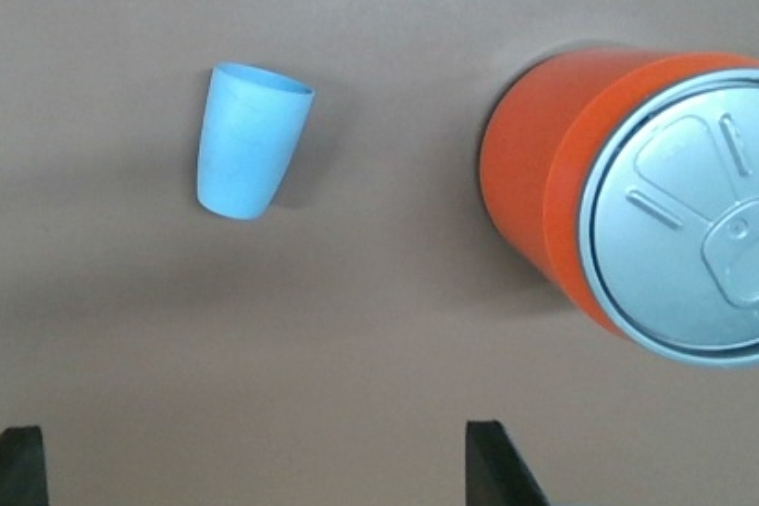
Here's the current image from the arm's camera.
To slip past the cup without contact, should the gripper travel along the right or left part of the frame?
[A] left
[B] right

B

If this photo were printed as a transparency, would the cup appear on the left or right when viewed face-down?
[A] left
[B] right

B

